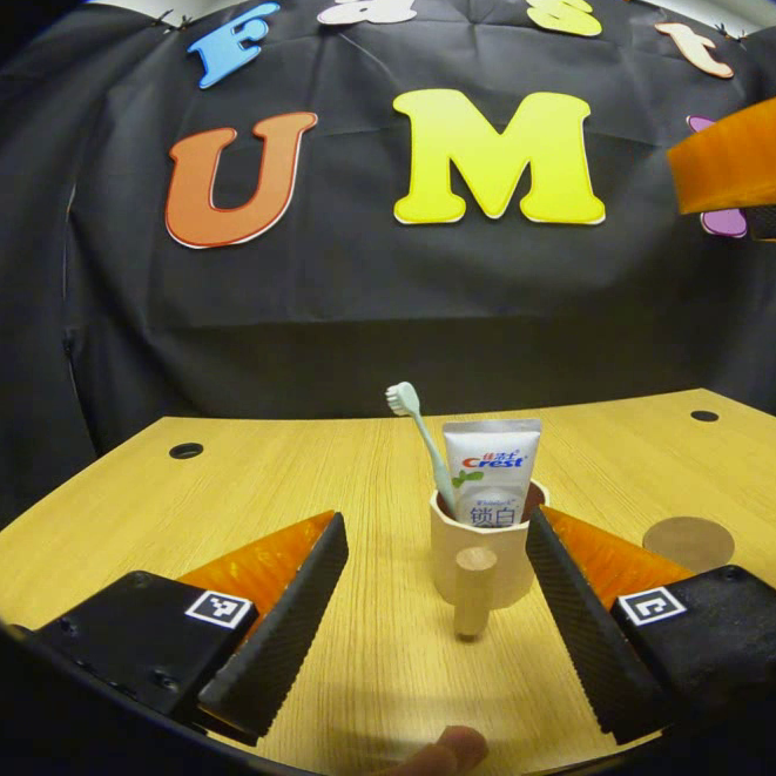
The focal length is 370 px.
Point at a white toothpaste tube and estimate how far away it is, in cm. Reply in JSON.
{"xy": [490, 445], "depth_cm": 16.2}
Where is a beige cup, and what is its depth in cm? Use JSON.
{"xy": [453, 537], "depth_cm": 18.5}
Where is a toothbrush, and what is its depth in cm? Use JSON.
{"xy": [402, 396], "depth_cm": 20.1}
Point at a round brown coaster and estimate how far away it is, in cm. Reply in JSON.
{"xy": [688, 539], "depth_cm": 24.2}
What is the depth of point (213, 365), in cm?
55.6
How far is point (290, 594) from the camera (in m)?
0.077
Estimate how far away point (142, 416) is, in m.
0.562
